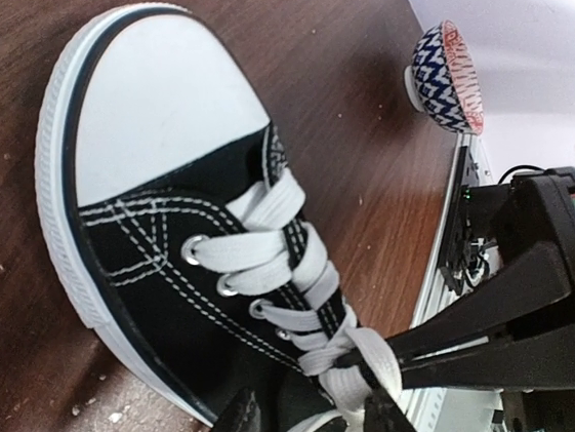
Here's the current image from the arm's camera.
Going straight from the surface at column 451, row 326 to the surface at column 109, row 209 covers 9.9 centimeters.
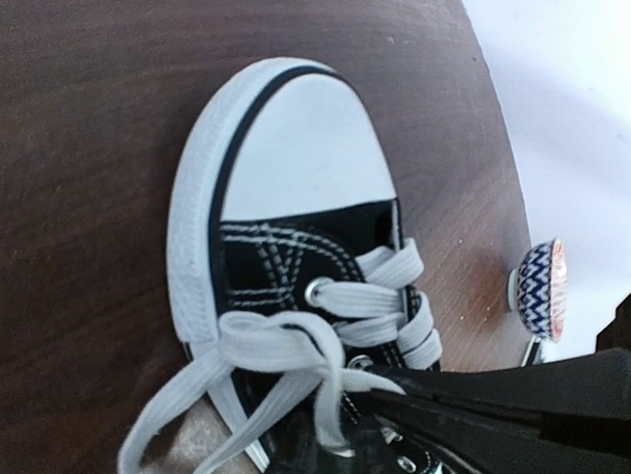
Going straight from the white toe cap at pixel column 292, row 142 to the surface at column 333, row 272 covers 4.0 centimeters.
